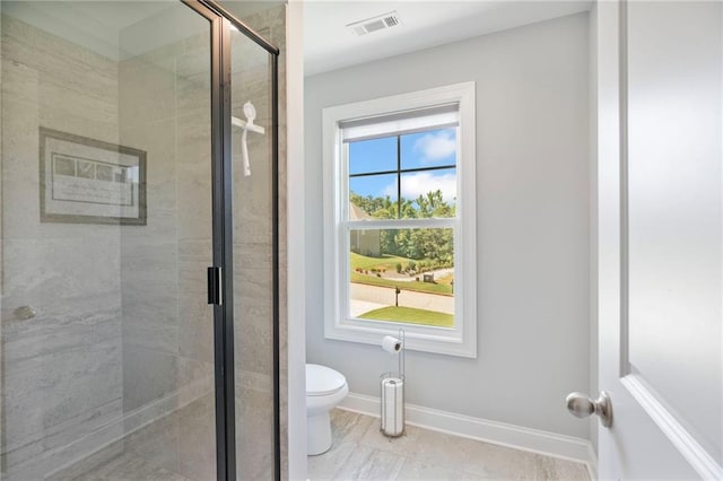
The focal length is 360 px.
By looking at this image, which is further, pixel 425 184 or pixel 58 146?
pixel 425 184

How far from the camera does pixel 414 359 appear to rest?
2350 mm

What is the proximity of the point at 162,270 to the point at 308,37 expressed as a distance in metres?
1.55

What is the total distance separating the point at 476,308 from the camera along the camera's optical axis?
2.17 metres

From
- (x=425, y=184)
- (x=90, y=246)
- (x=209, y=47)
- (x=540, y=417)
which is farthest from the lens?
(x=425, y=184)

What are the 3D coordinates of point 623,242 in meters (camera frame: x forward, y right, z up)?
(0.61, 0.44, 0.00)

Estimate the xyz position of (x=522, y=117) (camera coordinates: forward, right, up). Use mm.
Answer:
(2049, 915, 697)

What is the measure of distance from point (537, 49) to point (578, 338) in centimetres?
161

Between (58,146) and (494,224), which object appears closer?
(58,146)

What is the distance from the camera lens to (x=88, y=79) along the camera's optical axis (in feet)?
5.61

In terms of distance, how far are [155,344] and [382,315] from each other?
55.2 inches

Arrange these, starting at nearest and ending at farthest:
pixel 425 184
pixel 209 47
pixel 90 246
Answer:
pixel 209 47
pixel 90 246
pixel 425 184

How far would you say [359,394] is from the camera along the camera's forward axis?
2500 mm

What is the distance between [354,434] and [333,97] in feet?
7.35

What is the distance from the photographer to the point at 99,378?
1759 millimetres

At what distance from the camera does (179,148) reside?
5.48 feet

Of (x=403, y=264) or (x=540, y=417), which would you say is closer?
(x=540, y=417)

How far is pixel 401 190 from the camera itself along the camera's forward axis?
2.49 meters

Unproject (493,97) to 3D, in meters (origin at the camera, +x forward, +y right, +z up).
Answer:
(2.12, 0.77, 0.84)

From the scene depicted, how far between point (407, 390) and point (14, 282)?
2091 millimetres

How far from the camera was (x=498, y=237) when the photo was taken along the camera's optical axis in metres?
2.11

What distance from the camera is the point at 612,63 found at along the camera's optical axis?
651 millimetres

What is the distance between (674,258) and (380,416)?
2.31 m
